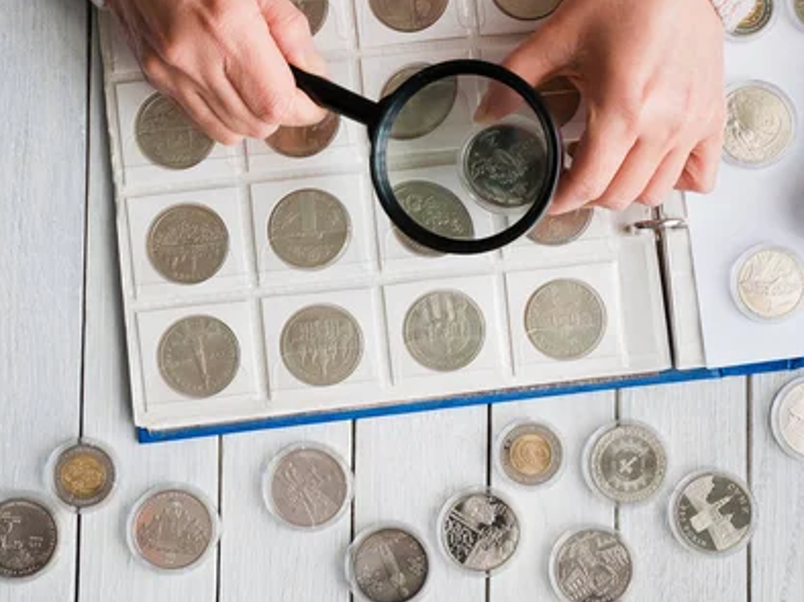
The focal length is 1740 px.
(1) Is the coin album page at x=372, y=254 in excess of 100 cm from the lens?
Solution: no
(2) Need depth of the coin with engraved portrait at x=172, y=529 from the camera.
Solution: roughly 66.0 cm
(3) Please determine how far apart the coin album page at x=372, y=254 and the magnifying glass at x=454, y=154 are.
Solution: roughly 6.1 cm
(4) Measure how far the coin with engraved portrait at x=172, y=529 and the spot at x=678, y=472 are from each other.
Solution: roughly 19.4 cm
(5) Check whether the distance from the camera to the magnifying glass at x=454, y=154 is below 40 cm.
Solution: no
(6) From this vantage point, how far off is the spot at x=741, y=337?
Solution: roughly 66.2 cm
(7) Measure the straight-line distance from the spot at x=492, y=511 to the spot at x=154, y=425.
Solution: roughly 13.2 cm
